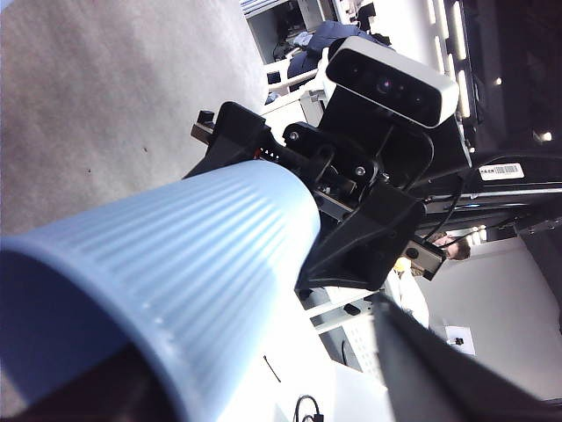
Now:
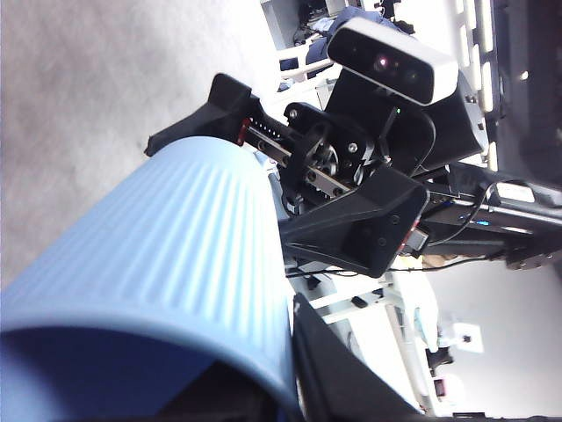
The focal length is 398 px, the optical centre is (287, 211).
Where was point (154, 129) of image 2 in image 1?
[159, 136]
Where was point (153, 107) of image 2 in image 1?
[155, 114]
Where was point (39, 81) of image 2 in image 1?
[56, 88]
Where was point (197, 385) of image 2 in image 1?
on the gripper
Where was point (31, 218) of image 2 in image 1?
[54, 215]
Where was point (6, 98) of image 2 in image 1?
[28, 104]
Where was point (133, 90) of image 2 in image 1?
[137, 98]
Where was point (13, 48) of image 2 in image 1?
[31, 58]
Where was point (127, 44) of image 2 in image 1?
[130, 55]
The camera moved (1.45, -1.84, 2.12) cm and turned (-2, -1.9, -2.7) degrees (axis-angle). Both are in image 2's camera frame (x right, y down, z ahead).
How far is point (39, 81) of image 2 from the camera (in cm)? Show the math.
In image 1: (56, 88)
Lens distortion: small
Without the rotation = (56, 88) rotated by (2, 1.9, 2.7) degrees = (77, 65)
Disparity in x = 77 - 39 = 38 px
Pixels from centre = 77 - 287 = -210 px
Depth = (focal length · move right - pixels from centre · move ahead) / disparity = (398 · 1.45 - (-210) · 2.12) / 38 = (577.1 - (-445.2)) / 38 = 1022.3 / 38 = 26.9 cm
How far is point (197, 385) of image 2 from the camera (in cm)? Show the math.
In image 1: it moves with the camera, so can't triangulate
Depth ≈ 7.6 cm
